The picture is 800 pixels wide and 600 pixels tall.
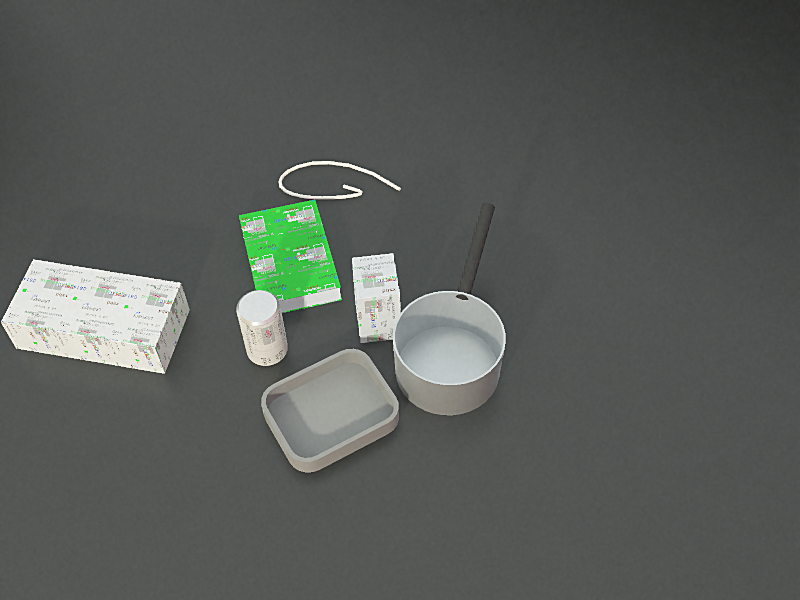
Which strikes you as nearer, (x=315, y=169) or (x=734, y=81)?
(x=315, y=169)

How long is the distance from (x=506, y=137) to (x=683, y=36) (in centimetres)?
46.8

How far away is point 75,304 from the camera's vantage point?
1592 mm

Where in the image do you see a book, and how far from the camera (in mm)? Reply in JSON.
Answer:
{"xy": [291, 255], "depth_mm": 1696}

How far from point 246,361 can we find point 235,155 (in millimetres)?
453

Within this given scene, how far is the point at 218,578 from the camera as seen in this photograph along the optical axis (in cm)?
141.2

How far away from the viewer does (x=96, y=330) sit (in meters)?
1.563

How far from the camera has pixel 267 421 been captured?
5.054 ft

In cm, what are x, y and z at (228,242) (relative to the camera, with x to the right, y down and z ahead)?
(-29.8, -10.0, 175.9)

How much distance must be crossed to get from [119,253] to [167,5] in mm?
661

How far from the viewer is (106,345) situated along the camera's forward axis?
156.8 cm

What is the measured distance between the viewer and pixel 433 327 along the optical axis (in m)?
1.645

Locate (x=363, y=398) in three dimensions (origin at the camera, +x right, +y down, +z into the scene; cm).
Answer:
(-5.7, 15.3, 157.3)

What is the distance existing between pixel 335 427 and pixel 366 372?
0.108 metres

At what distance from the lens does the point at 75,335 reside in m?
1.562

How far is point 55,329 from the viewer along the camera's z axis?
1.565m

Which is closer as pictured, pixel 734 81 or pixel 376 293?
pixel 376 293

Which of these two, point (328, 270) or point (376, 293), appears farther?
point (328, 270)
